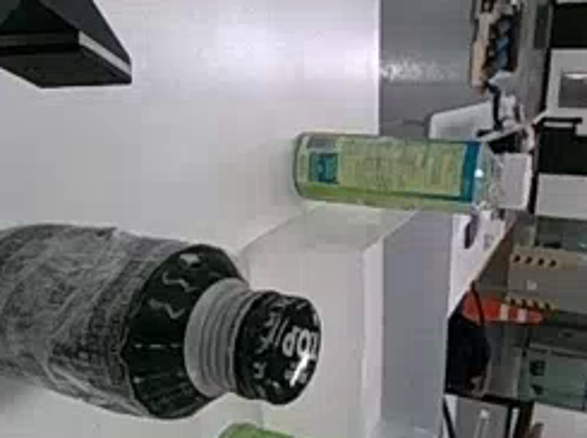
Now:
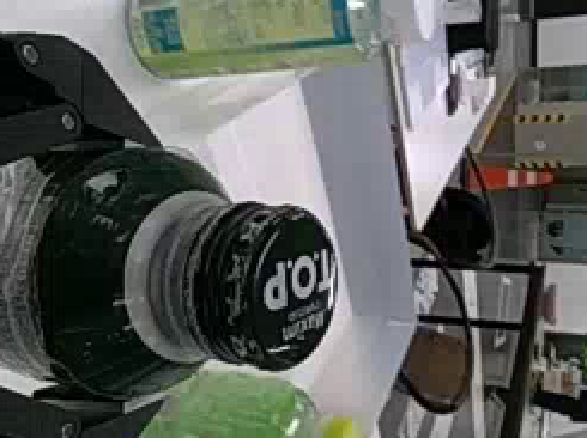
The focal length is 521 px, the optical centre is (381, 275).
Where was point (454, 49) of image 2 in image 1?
hidden
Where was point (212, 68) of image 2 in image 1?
[352, 198]
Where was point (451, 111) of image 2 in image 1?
[468, 244]
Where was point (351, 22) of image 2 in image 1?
[474, 187]
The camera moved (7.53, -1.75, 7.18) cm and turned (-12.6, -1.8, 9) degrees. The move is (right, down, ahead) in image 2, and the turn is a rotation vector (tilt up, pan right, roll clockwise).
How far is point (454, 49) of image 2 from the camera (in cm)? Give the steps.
Same point in image 1: hidden, so can't triangulate
Depth by eye ≈ 138.4 cm
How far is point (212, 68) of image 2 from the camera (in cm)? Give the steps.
Same point in image 1: (352, 198)
Lens distortion: small
With the camera's turn undone = (352, 198) rotated by (12.6, 1.8, -9) degrees = (345, 80)
Parallax in x = 345 - 212 = 133 px
Pixels from centre = 345 - 381 = -36 px
Depth = (focal length · move right - pixels from centre · move ahead) / parallax = (521 · 7.53 - (-36) · 7.18) / 133 = (3923.13 - (-258.48)) / 133 = 4181.61 / 133 = 31.4 cm
